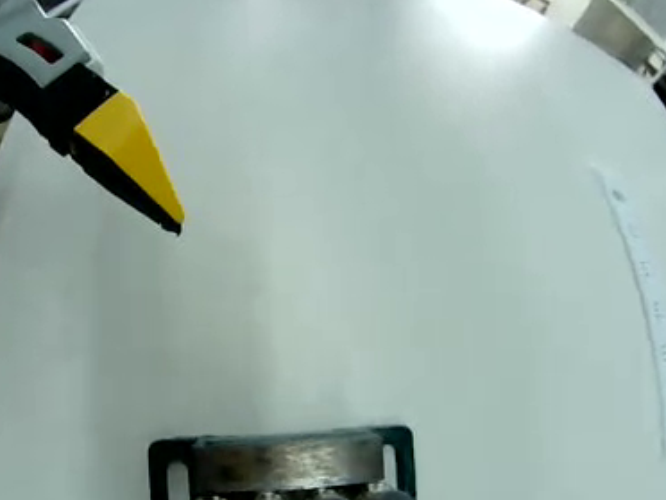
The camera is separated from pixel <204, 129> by 25.6 cm.
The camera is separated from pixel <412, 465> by 17.3 cm.
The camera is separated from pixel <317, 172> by 25.3 cm.
